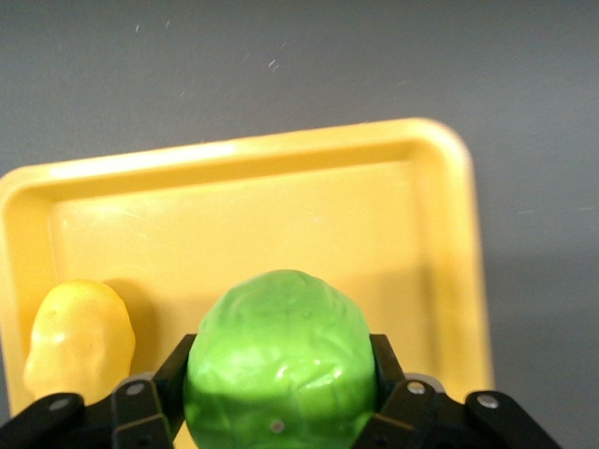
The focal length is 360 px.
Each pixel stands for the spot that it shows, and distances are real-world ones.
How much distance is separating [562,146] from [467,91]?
0.261 ft

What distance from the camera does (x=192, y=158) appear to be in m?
0.243

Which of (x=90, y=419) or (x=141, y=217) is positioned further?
(x=141, y=217)

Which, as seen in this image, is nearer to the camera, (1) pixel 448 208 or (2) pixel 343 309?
(2) pixel 343 309

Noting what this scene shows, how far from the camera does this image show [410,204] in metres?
0.262

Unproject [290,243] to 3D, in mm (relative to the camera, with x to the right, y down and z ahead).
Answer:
(-8, 13, 267)

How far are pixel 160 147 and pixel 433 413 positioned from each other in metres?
0.247

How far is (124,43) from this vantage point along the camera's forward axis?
267 mm

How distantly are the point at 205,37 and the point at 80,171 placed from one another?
0.131 m

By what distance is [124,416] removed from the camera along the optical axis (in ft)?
0.327

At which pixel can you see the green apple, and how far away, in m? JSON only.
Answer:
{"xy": [279, 364], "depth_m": 0.112}

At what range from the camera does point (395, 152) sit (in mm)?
253

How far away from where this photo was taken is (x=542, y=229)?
0.263 metres

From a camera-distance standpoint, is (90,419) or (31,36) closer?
(90,419)

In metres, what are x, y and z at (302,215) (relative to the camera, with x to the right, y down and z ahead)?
(0.001, -0.008, 0.266)

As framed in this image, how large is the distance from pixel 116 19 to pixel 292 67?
0.447 ft

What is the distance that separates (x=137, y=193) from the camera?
0.269m

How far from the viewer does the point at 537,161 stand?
0.261m
